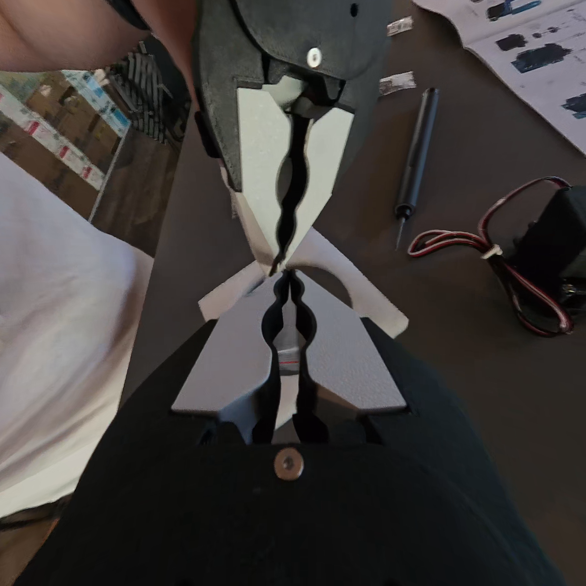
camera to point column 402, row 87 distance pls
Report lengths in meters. 0.28 m
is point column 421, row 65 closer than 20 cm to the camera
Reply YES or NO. NO
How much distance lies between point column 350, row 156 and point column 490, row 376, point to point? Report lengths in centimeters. 15 cm
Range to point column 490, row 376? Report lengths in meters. 0.14 m
